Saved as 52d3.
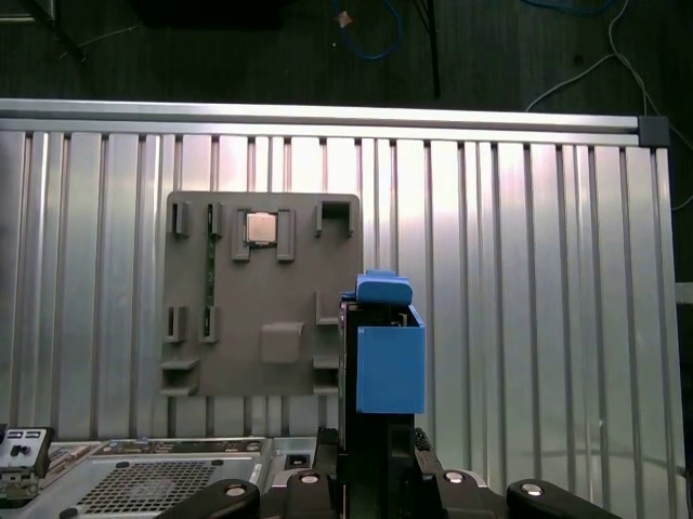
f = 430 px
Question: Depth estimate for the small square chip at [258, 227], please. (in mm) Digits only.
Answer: 450

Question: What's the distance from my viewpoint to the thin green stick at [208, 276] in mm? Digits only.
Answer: 447

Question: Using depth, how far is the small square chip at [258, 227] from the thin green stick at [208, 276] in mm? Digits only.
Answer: 73

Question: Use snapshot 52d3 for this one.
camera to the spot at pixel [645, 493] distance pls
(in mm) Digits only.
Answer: 474

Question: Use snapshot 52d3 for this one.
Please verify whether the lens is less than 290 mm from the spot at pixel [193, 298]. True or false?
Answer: False

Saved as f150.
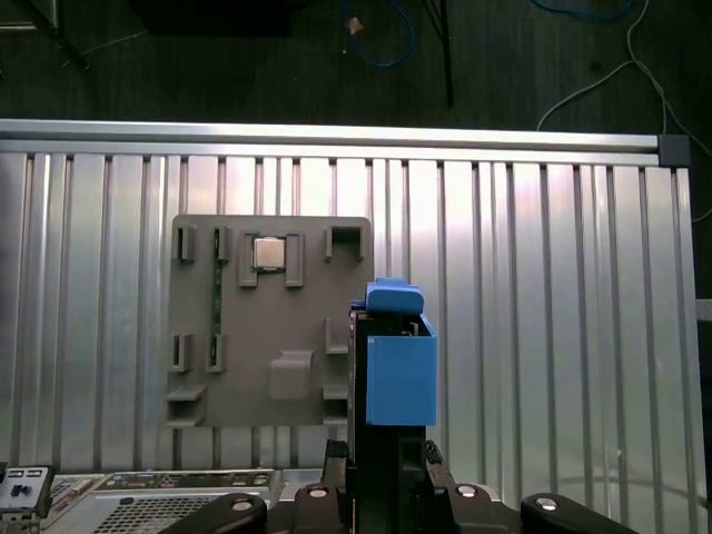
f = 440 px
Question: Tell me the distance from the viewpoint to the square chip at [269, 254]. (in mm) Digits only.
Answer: 449

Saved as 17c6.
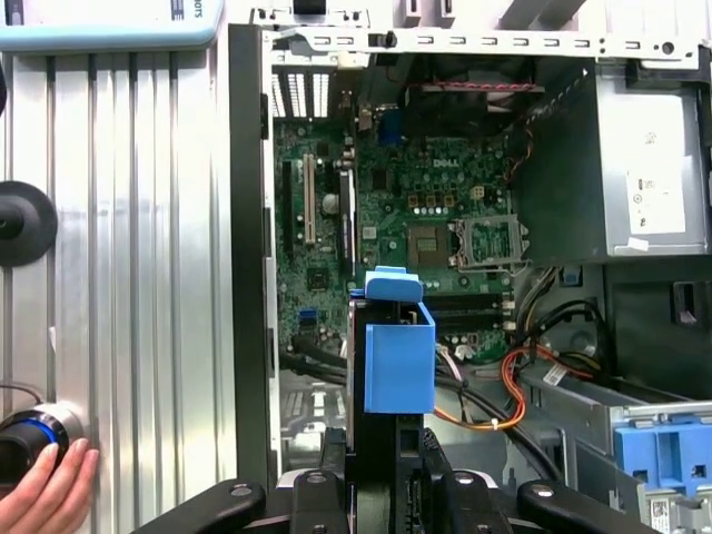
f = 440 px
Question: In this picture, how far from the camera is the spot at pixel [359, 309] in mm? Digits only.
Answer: 134

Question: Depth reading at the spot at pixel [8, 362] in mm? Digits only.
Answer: 419

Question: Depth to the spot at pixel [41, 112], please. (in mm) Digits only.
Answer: 434

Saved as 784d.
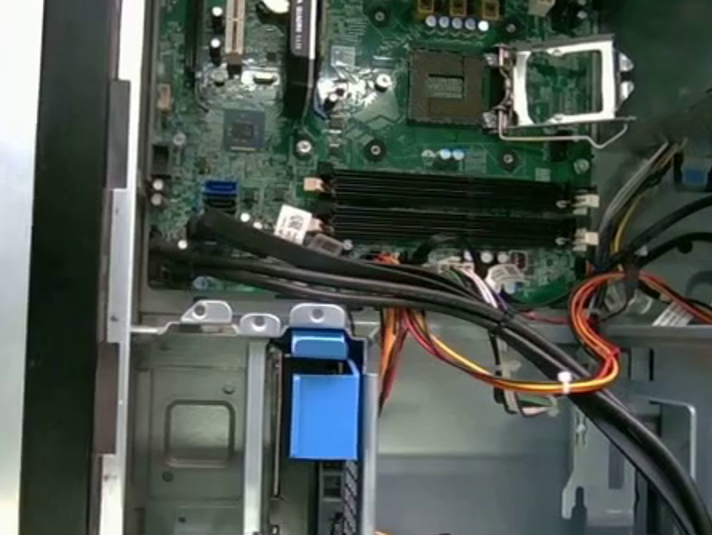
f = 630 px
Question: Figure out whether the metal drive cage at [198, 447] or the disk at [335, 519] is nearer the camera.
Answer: disk

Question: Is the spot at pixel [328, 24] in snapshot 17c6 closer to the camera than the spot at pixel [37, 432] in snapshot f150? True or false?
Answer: True

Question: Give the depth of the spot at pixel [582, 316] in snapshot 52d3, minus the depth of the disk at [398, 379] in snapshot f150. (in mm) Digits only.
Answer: 365

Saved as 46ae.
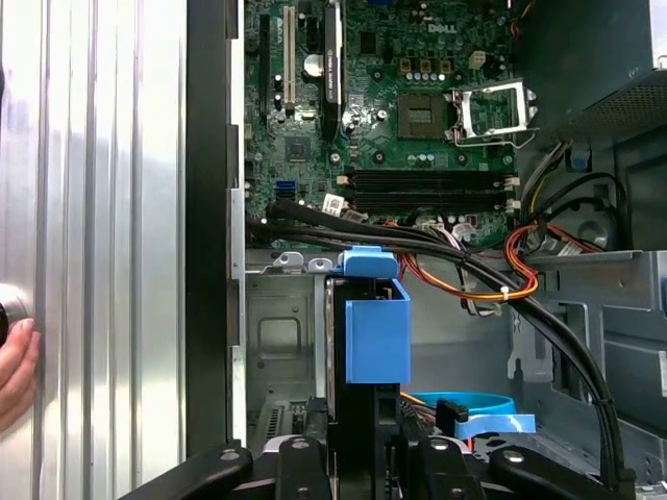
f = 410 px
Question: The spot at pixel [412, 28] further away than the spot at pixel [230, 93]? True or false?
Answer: True

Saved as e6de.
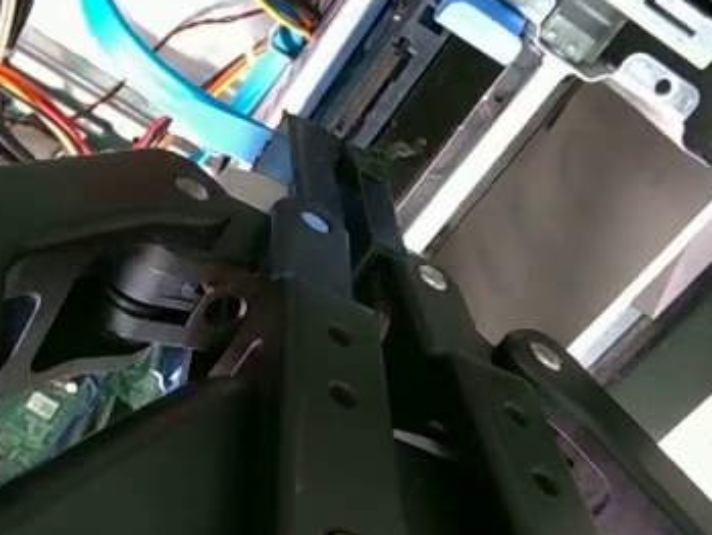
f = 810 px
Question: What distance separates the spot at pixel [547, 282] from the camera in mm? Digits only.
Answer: 251

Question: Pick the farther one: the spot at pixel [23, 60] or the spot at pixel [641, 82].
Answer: spot at pixel [23, 60]

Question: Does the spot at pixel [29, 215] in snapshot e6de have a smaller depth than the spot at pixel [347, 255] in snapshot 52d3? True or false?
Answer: True

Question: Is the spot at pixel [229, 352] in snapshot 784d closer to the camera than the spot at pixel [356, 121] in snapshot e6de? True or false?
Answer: False

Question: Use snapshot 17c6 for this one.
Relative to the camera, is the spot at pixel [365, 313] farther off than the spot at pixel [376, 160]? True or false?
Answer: False

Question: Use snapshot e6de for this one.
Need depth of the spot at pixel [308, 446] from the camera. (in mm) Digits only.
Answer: 74

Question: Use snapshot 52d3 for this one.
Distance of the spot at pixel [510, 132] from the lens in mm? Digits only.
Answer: 496

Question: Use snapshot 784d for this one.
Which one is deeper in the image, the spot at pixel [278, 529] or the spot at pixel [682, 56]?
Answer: spot at pixel [682, 56]

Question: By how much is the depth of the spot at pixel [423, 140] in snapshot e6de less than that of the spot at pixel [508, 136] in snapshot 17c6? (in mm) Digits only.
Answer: 284

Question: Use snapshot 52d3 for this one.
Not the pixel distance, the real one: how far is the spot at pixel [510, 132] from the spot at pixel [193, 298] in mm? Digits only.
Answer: 403

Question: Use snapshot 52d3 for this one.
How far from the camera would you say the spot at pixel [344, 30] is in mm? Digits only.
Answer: 1354

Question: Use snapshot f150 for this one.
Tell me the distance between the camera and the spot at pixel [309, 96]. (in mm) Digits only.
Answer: 1325

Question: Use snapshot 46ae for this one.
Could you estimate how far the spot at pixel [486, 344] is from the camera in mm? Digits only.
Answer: 380

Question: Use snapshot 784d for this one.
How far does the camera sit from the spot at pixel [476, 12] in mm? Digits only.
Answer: 368

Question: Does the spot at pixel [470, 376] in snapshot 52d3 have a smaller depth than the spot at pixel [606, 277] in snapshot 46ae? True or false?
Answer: False

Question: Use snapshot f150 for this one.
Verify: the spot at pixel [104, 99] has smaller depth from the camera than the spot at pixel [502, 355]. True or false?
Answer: False

